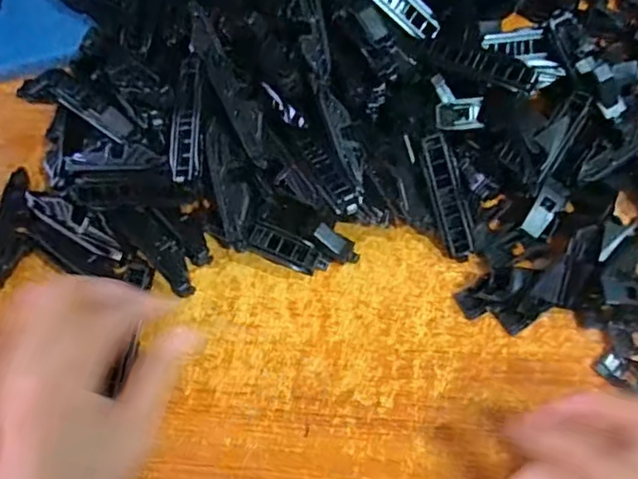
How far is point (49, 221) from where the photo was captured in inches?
14.29

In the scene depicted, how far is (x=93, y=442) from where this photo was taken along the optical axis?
24.7 cm

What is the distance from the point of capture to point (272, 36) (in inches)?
14.02

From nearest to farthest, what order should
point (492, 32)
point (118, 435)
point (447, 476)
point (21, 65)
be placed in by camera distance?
point (118, 435) → point (447, 476) → point (492, 32) → point (21, 65)

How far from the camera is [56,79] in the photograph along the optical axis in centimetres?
41.2

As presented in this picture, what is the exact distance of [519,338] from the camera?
1.084 ft

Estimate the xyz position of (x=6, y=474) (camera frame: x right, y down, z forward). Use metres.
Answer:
(-0.130, 0.098, 0.244)

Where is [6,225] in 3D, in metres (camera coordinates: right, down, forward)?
(-0.196, -0.008, 0.371)

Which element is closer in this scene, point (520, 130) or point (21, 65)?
point (520, 130)

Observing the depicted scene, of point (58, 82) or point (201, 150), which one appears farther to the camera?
point (58, 82)

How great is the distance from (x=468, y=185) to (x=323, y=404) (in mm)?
153

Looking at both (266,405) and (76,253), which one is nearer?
(266,405)

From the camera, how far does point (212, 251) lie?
0.366 m

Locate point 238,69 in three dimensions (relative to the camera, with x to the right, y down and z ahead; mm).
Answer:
(-48, -102, 351)

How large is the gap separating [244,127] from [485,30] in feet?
0.608

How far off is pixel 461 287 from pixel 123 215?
0.211 m

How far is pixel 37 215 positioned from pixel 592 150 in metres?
0.346

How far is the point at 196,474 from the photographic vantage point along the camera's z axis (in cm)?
30.9

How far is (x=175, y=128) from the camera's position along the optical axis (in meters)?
0.352

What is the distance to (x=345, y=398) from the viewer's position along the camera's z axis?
323mm

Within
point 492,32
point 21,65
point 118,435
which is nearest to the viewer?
point 118,435

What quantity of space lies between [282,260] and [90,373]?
0.135 meters

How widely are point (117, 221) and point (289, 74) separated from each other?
0.139 metres
